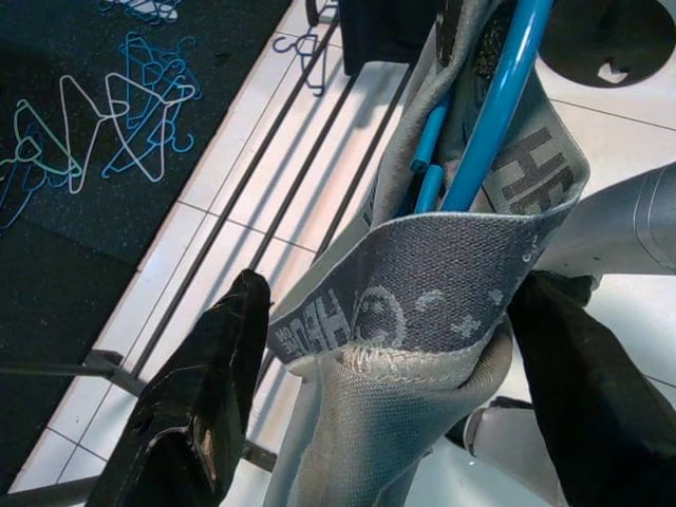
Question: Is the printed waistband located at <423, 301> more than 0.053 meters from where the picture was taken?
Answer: Yes

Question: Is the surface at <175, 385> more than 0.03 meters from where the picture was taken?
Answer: Yes

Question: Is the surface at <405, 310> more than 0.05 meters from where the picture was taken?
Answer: Yes

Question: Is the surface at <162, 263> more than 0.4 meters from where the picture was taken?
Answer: Yes

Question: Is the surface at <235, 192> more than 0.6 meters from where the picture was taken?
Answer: Yes

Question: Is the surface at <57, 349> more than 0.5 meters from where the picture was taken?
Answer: Yes

